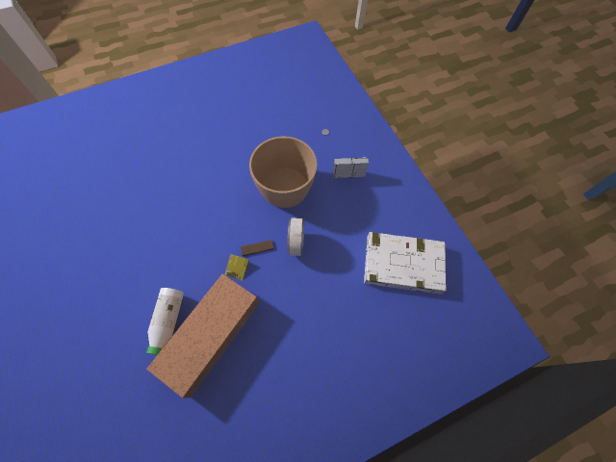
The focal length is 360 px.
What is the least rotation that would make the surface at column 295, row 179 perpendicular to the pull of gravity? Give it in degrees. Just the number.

0

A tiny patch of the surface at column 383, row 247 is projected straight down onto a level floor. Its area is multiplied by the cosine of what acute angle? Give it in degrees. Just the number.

0

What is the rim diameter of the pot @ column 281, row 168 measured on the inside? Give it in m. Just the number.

0.146

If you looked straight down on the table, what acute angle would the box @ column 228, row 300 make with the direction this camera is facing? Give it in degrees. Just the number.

31

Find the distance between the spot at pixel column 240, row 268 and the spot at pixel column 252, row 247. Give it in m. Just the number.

0.057

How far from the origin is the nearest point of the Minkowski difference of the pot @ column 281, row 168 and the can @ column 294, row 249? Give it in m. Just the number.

0.043

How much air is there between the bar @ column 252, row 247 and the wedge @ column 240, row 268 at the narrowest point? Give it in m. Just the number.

0.009

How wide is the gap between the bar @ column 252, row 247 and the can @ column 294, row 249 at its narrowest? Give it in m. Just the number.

0.035

